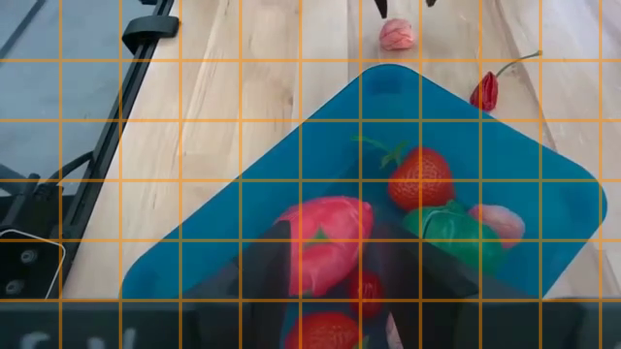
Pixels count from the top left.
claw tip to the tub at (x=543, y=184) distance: 112 millimeters.
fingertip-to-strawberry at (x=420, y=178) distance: 87 millimeters.
